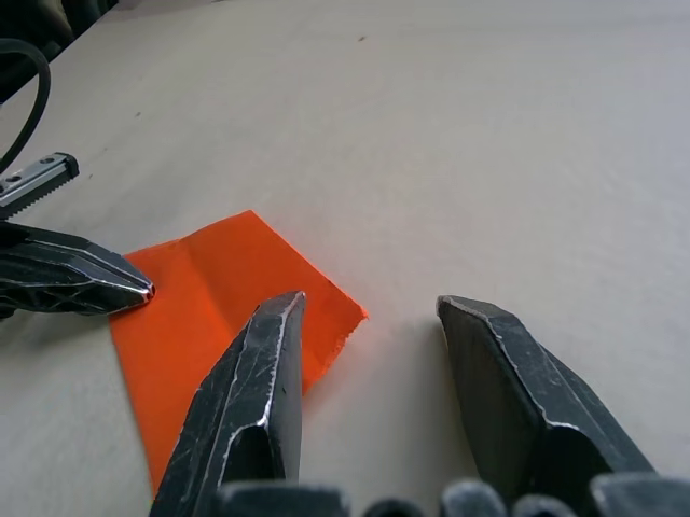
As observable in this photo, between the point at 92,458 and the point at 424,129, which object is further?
the point at 424,129

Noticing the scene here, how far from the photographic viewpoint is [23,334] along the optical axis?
19.4 cm

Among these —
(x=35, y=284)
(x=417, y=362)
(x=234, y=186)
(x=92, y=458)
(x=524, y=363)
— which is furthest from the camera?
(x=234, y=186)

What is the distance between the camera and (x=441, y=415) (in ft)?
0.33

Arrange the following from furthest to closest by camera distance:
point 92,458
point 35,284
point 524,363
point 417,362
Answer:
1. point 35,284
2. point 92,458
3. point 417,362
4. point 524,363

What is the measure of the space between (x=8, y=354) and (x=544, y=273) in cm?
22.5

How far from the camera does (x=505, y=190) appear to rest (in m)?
0.13

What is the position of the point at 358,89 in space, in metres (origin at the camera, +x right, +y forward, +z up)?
(0.006, 0.195, 0.077)

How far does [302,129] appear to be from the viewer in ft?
0.65

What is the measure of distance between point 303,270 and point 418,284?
0.04 m

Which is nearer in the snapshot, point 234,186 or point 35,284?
point 35,284

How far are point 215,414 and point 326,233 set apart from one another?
0.315 ft

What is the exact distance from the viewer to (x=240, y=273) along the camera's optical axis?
0.510 feet

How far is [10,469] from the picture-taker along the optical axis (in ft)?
0.48

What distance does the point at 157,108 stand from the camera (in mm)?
281

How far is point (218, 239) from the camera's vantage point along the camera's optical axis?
0.17 m

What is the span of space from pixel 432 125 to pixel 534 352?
0.364 feet

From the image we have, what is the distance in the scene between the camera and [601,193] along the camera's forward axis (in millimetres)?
116

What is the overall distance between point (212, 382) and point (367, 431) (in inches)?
1.96

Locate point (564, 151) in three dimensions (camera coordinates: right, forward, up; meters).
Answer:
(0.067, 0.128, 0.032)

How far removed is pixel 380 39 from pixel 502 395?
19.4 centimetres

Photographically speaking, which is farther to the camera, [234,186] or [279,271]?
[234,186]

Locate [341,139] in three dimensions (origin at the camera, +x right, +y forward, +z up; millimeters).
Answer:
(-2, 180, 50)
